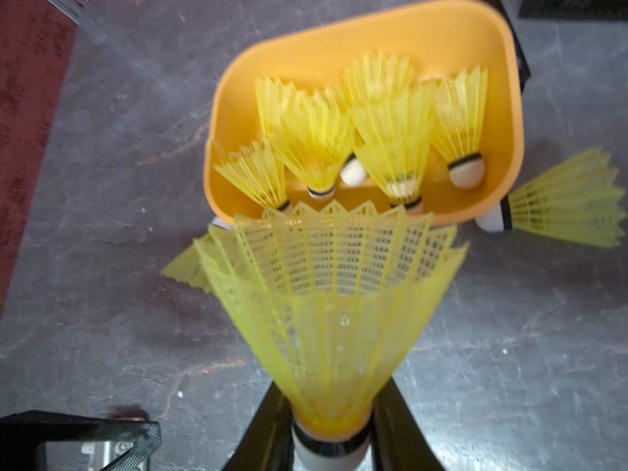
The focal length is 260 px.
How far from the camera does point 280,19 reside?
33.4 centimetres

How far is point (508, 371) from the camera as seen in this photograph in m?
0.193

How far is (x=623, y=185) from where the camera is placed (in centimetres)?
18.6

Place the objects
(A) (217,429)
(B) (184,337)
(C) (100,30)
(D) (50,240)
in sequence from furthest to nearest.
(C) (100,30) > (D) (50,240) > (B) (184,337) > (A) (217,429)

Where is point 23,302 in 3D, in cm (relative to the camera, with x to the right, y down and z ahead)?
(-40.7, 8.8, 40.2)

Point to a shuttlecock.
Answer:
(334, 310)

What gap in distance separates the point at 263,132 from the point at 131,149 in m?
0.234

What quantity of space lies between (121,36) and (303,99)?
16.72 inches

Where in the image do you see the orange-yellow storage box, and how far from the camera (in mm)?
[367, 41], 226 mm

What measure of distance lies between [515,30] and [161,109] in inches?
16.74

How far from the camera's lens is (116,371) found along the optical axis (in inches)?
12.70

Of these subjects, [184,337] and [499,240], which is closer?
[499,240]

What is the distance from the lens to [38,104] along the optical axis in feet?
1.633

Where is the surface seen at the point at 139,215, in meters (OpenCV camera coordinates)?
(-0.222, -0.024, 0.355)

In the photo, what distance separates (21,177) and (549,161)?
0.748 meters

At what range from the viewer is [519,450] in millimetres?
183

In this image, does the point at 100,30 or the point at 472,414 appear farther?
the point at 100,30

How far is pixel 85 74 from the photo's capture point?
1.501 feet

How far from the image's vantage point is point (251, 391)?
26.1cm
